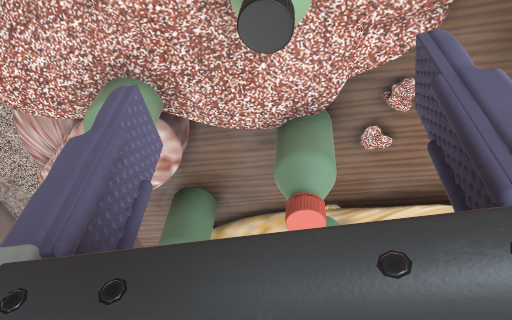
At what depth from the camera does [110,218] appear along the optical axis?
12.0 centimetres

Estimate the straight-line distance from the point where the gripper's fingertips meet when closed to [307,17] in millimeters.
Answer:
180

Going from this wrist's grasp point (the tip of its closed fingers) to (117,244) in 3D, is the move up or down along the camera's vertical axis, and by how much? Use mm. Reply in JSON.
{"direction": "down", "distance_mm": 47}

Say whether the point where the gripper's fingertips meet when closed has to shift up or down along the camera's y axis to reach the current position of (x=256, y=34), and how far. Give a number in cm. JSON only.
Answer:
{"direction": "up", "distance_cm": 4.2}

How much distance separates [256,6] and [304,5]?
0.051m

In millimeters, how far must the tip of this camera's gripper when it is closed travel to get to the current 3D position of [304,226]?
179

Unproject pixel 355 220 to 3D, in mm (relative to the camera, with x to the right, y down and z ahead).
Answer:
(108, 66, 461)

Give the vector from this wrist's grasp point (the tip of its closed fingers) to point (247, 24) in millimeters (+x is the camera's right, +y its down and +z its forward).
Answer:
(-12, -46, 66)

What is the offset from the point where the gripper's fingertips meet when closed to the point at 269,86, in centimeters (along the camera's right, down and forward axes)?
(0.4, -3.8, 20.1)

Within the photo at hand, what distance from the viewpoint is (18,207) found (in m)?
1.681

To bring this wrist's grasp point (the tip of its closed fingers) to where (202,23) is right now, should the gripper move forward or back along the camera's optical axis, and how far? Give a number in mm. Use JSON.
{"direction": "forward", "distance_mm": 161}

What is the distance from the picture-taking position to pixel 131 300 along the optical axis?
65mm

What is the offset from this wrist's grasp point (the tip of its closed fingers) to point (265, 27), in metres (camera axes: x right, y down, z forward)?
(-0.002, -0.045, 0.067)

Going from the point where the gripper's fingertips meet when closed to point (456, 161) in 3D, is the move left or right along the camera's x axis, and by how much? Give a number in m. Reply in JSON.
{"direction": "right", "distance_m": 0.046}

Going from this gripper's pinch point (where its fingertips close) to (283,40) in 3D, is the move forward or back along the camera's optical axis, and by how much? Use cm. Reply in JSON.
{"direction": "forward", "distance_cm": 7.0}

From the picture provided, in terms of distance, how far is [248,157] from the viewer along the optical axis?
0.444 meters

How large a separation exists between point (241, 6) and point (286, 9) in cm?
2.6

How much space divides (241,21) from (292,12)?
27mm

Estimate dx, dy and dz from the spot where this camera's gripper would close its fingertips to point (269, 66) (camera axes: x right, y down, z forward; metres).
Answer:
(0.004, -0.052, 0.189)

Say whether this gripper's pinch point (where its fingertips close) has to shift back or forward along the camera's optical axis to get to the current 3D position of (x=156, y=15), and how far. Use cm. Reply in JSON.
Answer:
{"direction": "forward", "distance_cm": 15.4}
